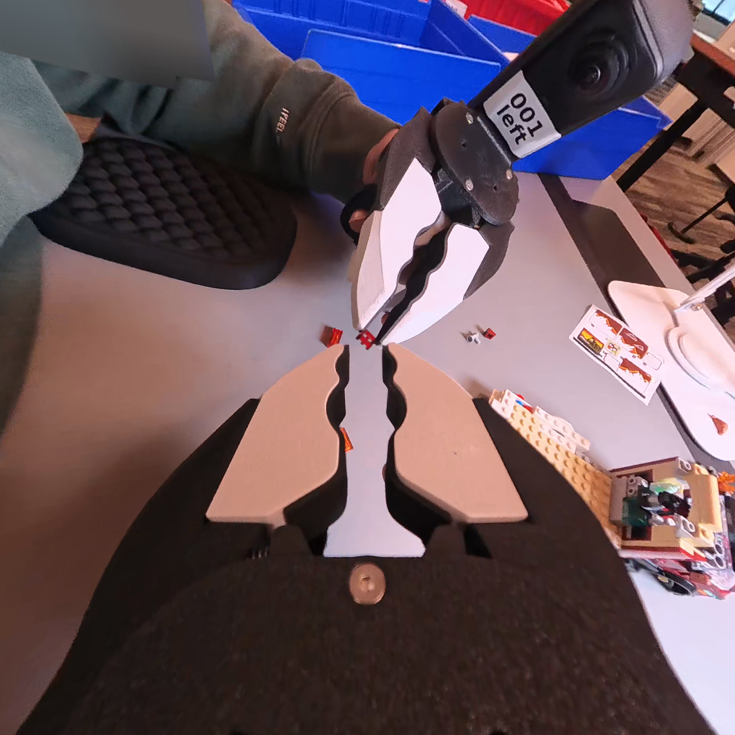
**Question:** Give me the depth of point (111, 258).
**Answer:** 22.5 centimeters

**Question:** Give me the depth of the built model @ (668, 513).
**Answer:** 19.0 centimeters

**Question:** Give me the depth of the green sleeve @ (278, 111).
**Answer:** 24.9 centimeters

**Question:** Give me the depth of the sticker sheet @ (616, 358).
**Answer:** 33.0 centimeters

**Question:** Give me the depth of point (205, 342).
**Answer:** 21.8 centimeters

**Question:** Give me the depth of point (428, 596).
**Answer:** 4.8 centimeters

